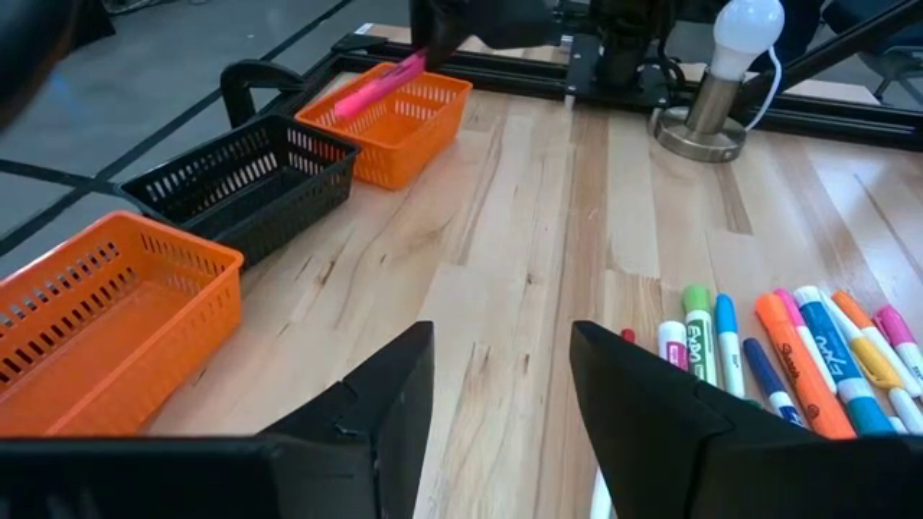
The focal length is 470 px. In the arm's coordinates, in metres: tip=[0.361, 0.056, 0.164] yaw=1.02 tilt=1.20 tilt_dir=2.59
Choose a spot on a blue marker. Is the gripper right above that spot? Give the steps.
Blue marker: at (870, 420)
Spot straight below the gripper: below the picture
Error right in the picture ~ 0.230 m
Error up in the picture ~ 0.076 m
Picture right, in the arm's axes = (cos(yaw), sin(yaw)) = (cos(1.02), sin(1.02)) = (0.523, 0.852)
Picture up, in the arm's axes = (-sin(yaw), cos(yaw)) = (-0.852, 0.523)
Move = error right * picture right + error up * picture up = 0.230 * (0.523, 0.852) + 0.076 * (-0.852, 0.523) = (0.056, 0.236) m
Target = tip + move = (0.361, 0.056) + (0.056, 0.236) = (0.417, 0.292) m
Length of the move = sqrt(0.056**2 + 0.236**2) = 0.243 m
Lined up (within 0.02 m)? 0.243 >= 0.02, so no
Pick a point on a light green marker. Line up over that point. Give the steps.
Light green marker: at (697, 297)
Spot straight below the gripper: below the picture
Error right in the picture ~ 0.159 m
Error up in the picture ~ 0.169 m
Picture right, in the arm's axes = (cos(yaw), sin(yaw)) = (cos(1.02), sin(1.02)) = (0.523, 0.852)
Picture up, in the arm's axes = (-sin(yaw), cos(yaw)) = (-0.852, 0.523)
Move = error right * picture right + error up * picture up = 0.159 * (0.523, 0.852) + 0.169 * (-0.852, 0.523) = (-0.061, 0.224) m
Target = tip + move = (0.361, 0.056) + (-0.061, 0.224) = (0.300, 0.280) m
Length of the move = sqrt((-0.061)**2 + 0.224**2) = 0.232 m
Lined up before moving (within 0.02 m)? 0.232 >= 0.02, so no
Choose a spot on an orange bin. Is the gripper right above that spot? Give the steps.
Orange bin: at (120, 309)
Spot straight below the gripper: below the picture
Error right in the picture ~ -0.254 m
Error up in the picture ~ 0.154 m
Picture right, in the arm's axes = (cos(yaw), sin(yaw)) = (cos(1.02), sin(1.02)) = (0.523, 0.852)
Picture up, in the arm's axes = (-sin(yaw), cos(yaw)) = (-0.852, 0.523)
Move = error right * picture right + error up * picture up = -0.254 * (0.523, 0.852) + 0.154 * (-0.852, 0.523) = (-0.264, -0.136) m
Target = tip + move = (0.361, 0.056) + (-0.264, -0.136) = (0.097, -0.080) m
Length of the move = sqrt((-0.264)**2 + (-0.136)**2) = 0.297 m
Lined up (within 0.02 m)? 0.297 >= 0.02, so no
